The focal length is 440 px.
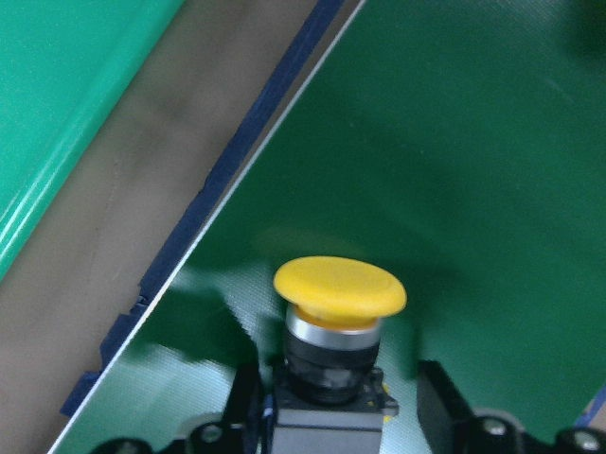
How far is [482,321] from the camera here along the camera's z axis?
0.516 ft

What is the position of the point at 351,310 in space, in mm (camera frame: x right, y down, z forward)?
(14, 25, 131)

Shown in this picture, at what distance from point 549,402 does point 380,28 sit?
14.6cm

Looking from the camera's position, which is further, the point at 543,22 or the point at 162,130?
the point at 162,130

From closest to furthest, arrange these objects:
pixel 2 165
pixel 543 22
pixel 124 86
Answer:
pixel 543 22, pixel 124 86, pixel 2 165

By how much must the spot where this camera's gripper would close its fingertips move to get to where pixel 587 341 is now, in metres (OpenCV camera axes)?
(0.092, -0.015, 0.001)

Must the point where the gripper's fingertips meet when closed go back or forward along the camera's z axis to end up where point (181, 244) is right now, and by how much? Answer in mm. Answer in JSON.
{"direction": "forward", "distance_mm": 50}

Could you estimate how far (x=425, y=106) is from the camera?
5.74 inches

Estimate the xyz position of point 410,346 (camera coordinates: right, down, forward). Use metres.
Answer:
(0.037, 0.042, 0.156)

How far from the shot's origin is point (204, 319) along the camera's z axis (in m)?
0.148

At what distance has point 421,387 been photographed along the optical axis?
5.82 inches

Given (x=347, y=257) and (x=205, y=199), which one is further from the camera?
(x=205, y=199)

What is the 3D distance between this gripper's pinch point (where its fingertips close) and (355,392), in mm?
25

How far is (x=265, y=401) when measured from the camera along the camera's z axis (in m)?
0.148

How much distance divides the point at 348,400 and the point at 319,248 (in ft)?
0.160

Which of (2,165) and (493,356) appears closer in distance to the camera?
(493,356)

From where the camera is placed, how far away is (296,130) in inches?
5.60

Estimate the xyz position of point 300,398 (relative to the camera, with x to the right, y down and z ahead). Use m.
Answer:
(-0.001, 0.053, 0.136)

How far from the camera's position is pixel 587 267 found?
0.158 m

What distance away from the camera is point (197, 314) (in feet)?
0.485

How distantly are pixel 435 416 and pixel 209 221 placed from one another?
0.092 meters

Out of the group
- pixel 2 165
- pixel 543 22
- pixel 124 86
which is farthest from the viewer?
pixel 2 165

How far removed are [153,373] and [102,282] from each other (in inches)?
3.09

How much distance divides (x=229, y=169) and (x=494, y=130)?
0.116 metres

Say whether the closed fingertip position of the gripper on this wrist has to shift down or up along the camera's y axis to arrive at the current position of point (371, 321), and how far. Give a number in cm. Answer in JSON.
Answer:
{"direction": "up", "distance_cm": 2.9}

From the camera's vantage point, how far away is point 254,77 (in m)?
0.204

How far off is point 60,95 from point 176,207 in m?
0.070
